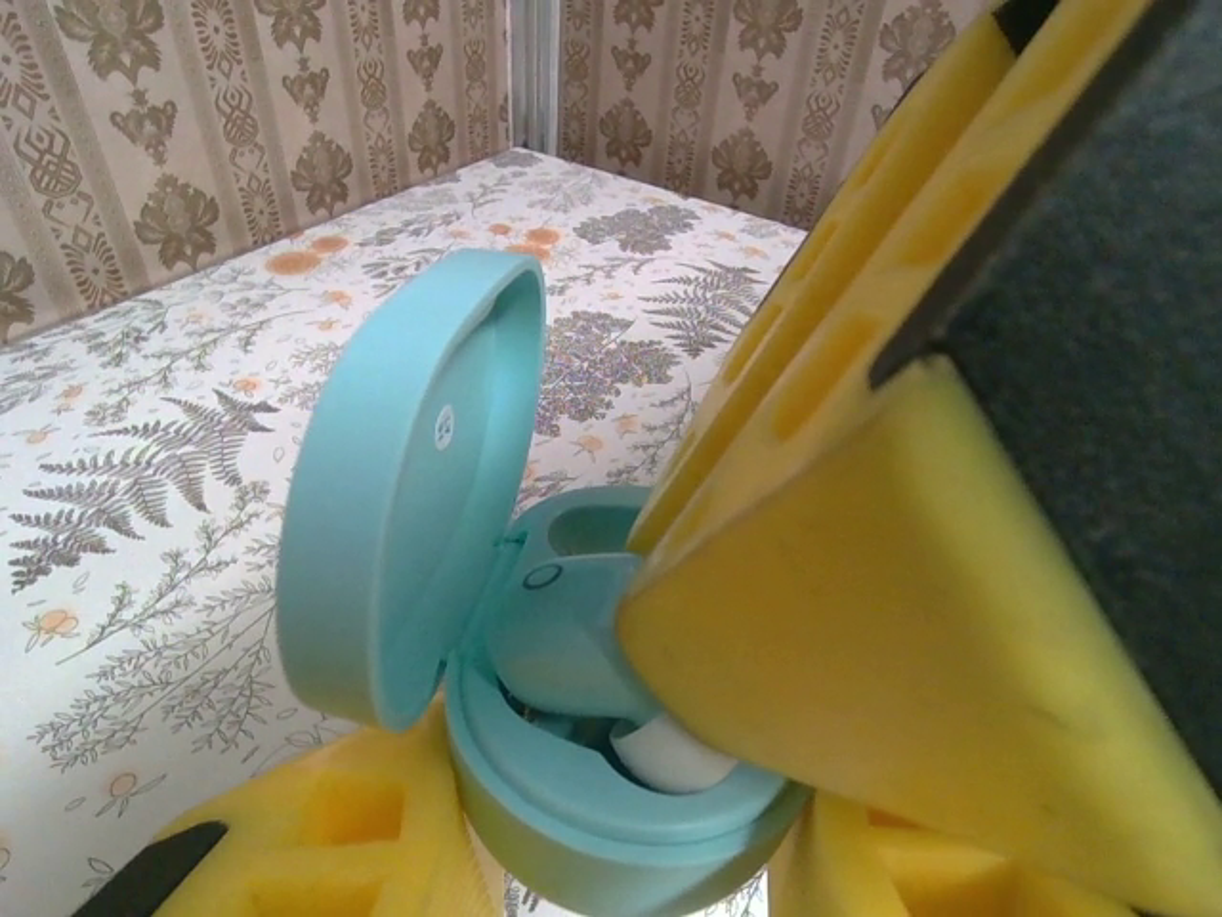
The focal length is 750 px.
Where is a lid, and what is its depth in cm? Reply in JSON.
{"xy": [455, 415], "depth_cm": 8.2}
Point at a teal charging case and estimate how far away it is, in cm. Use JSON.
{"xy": [413, 587], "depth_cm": 7.1}
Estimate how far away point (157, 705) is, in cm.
29.1
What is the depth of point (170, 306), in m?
0.516
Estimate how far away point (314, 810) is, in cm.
6.6
